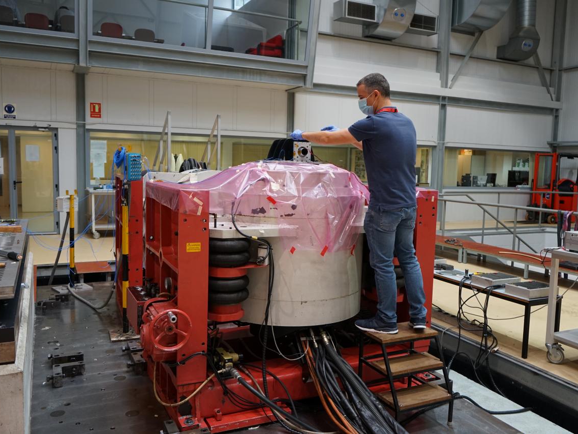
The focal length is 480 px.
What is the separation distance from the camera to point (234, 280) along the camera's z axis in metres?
2.73

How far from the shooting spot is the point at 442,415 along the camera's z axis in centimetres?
290

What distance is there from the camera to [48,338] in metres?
3.93

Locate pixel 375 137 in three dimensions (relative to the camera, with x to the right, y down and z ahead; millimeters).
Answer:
(532, -488, 2979)

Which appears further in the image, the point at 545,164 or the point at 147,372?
the point at 545,164

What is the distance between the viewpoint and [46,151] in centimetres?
920

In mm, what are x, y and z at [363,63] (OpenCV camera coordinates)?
(1802, -3714, 11748)

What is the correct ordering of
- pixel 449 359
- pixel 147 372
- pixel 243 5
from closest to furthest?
1. pixel 147 372
2. pixel 449 359
3. pixel 243 5

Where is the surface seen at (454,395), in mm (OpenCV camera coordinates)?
(999, 1078, 2920)

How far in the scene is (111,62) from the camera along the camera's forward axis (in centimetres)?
830

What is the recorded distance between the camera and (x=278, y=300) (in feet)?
9.61

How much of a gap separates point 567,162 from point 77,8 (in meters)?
13.4

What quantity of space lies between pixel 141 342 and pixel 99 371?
91cm

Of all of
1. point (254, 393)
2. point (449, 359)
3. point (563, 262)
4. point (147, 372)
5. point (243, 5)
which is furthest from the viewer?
point (243, 5)

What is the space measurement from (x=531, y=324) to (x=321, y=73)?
797 cm

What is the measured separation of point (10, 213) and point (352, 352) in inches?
319

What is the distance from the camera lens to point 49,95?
8.93 m

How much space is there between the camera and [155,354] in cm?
261

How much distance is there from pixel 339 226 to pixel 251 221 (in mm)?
550

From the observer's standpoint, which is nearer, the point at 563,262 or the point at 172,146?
the point at 563,262

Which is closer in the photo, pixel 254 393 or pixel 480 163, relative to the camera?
pixel 254 393

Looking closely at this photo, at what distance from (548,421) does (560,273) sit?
399 cm

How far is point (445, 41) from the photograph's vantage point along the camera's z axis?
41.1ft
